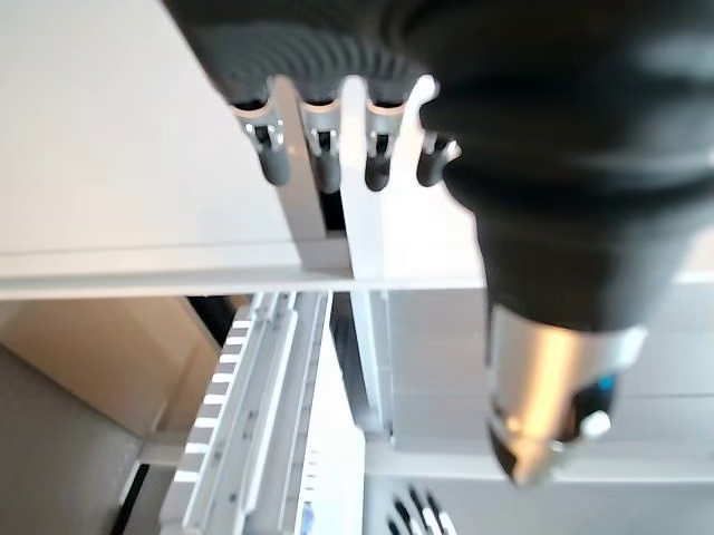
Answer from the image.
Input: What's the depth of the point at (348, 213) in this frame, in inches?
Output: The point at (348, 213) sits about 12.6 in away.
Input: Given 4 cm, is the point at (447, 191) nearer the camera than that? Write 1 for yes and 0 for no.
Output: 0
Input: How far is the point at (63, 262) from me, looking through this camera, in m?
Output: Roughly 0.460 m.
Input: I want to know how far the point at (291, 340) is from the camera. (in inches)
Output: About 18.5 in.
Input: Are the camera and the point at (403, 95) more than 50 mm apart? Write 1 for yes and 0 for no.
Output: 1
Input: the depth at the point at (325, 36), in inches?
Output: It's roughly 2.5 in from the lens.
